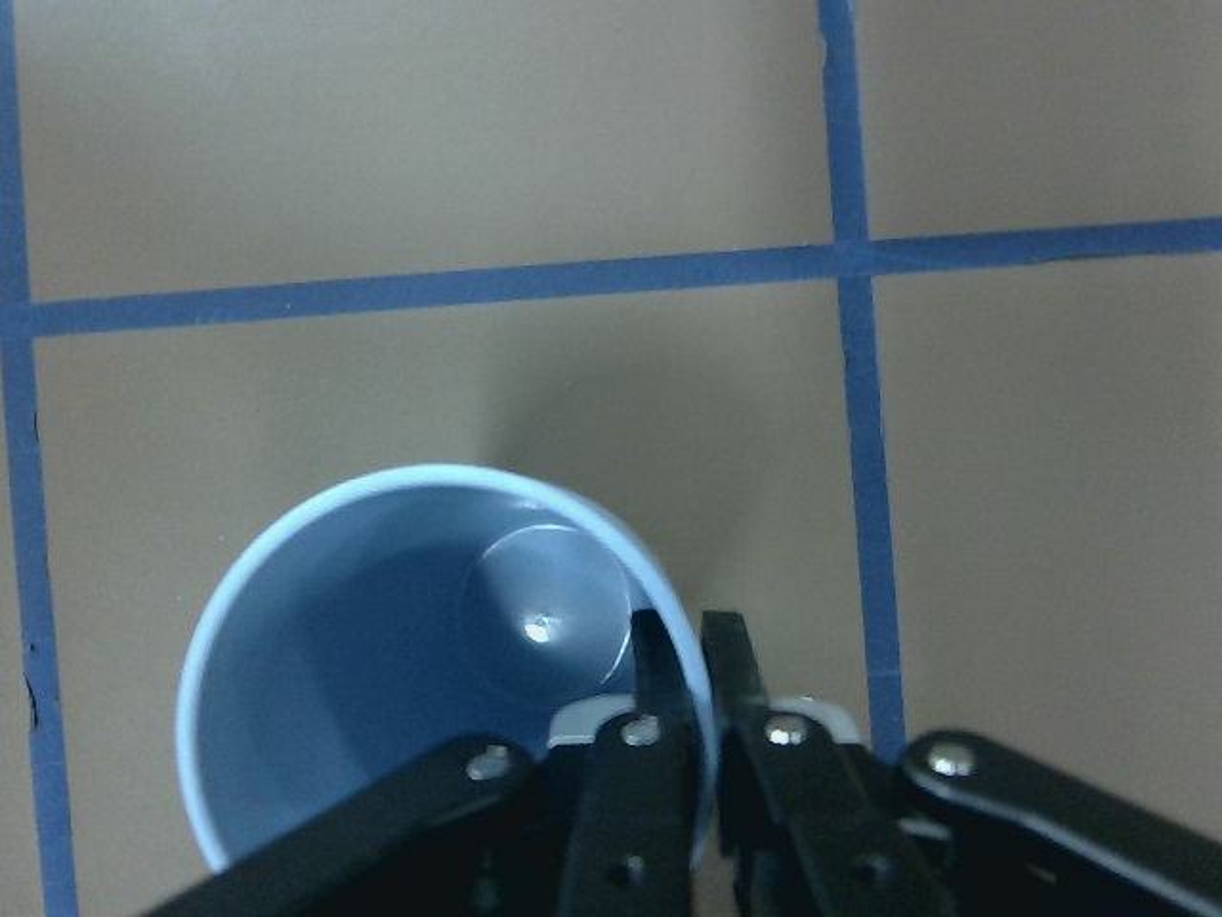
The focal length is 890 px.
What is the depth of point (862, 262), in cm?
24.8
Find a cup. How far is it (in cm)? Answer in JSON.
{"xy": [426, 606], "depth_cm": 21.6}
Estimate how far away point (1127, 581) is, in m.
0.249
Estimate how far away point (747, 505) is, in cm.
24.9
